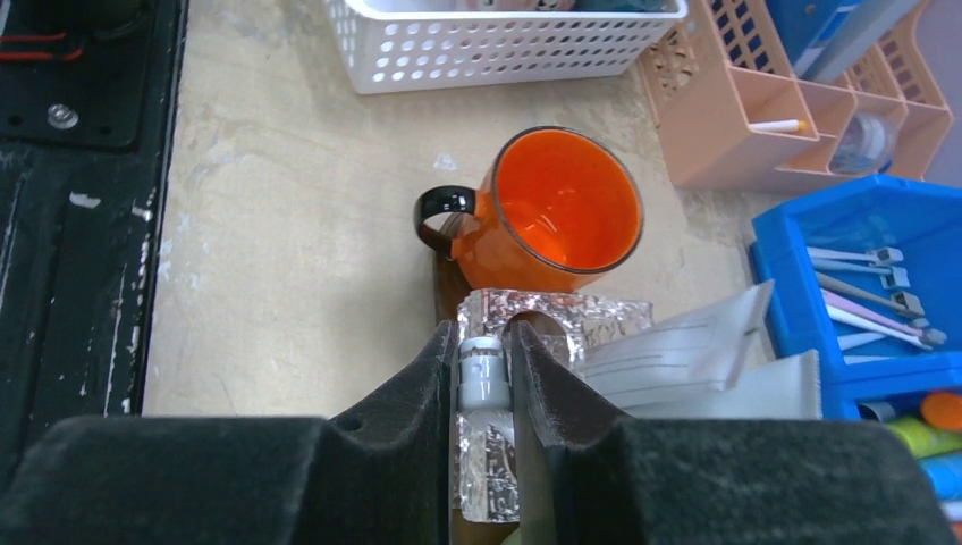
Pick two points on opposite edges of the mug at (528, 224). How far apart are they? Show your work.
True size ~ 11.2 cm
Edges: (459, 268), (623, 165)
Size in pixels = sqrt((623 - 459)**2 + (268 - 165)**2) = 194 px
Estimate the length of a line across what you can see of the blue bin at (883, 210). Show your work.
True size ~ 15.5 cm
Edges: (855, 181), (855, 379)
Size in pixels = 379 - 181 = 198 px
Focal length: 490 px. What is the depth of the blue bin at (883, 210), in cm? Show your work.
Depth = focal length * true size / size in pixels = 490 * 15.5 / 198 = 38.4 cm
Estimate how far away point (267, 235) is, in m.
0.310
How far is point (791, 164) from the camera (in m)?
0.478
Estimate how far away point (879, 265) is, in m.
0.511
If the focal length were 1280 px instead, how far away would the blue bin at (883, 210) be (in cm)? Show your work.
Depth = focal length * true size / size in pixels = 1280 * 15.5 / 198 = 100.2 cm
